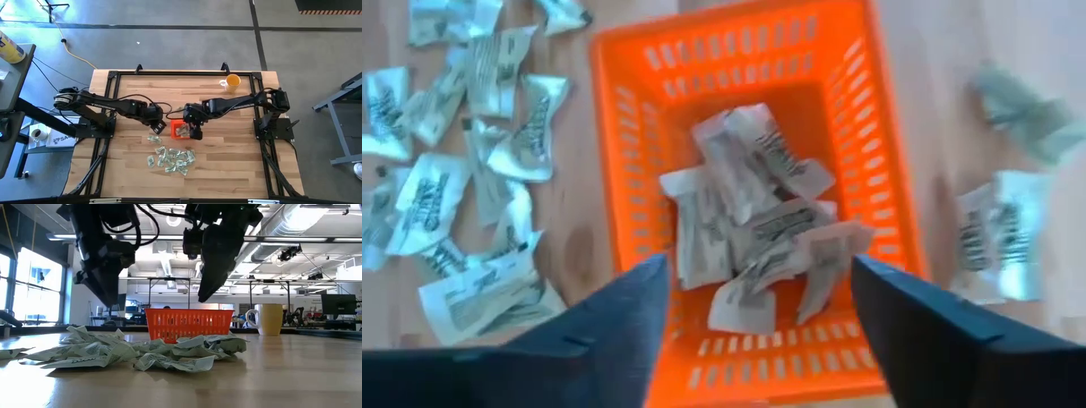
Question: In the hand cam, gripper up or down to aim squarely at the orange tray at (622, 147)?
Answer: up

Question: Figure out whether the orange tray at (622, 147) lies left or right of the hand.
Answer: left

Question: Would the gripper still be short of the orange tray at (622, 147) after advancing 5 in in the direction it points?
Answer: no

